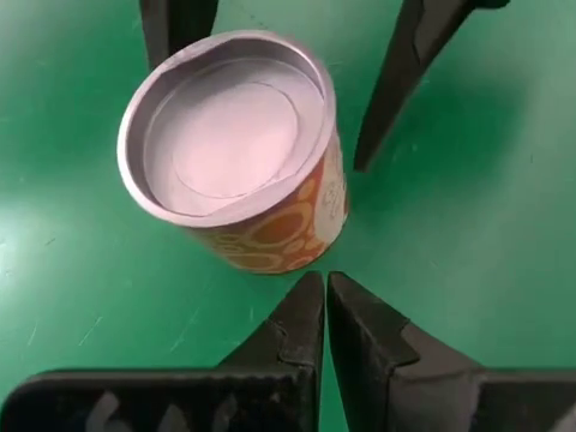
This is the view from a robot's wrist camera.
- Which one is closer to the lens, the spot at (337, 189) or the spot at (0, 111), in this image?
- Of the spot at (337, 189) and the spot at (0, 111), the one in front from the camera's view is the spot at (337, 189).
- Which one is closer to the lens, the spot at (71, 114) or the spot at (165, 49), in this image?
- Of the spot at (71, 114) and the spot at (165, 49), the one in front from the camera's view is the spot at (165, 49).
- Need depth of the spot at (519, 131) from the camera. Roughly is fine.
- Relative to the camera, the spot at (519, 131) sits at a depth of 151mm.
